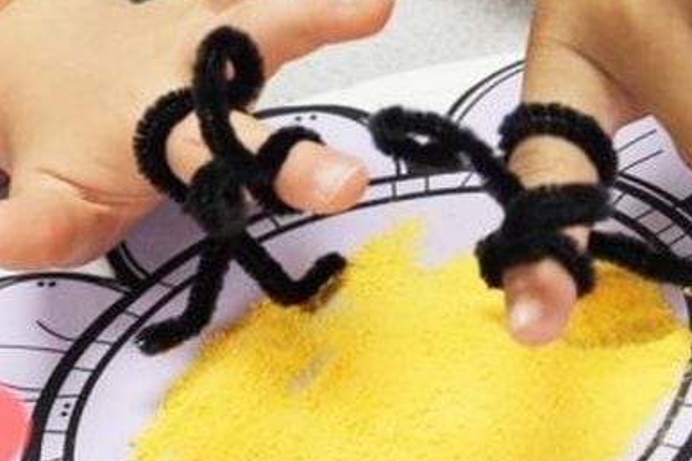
How much distance separates the camera from the pile of yellow powder? (Unit: cm) Tell me briefly.

44.1 cm or so.

How much distance separates the camera from point (372,377)? (Unit: cm) Tell me briefly.

44.7 cm or so.

How much distance separates the camera from the pipe cleaner loop near (558,201)? (Unit: cm) Tell me briefly.

42.1 cm or so.

How much distance separates the camera from point (417,90)? (Unit: cm) Tell me briefly.

52.7 cm or so.

How much distance separates the camera from point (664,74)? (Unit: cm) Tell me briefly.

46.1 cm or so.

How much distance separates the camera from point (405,92)? (Unit: cm) Tell me briefly.

52.8 cm or so.

What distance separates point (372,377) from point (405,92)? (Unit: cm) Tell me briefly.

~9.7 cm

How far is the pipe cleaner loop near (558,201) away from the pile of yellow powder near (406,401)? (Unit: cm) Tell me briefly.

~4.6 cm

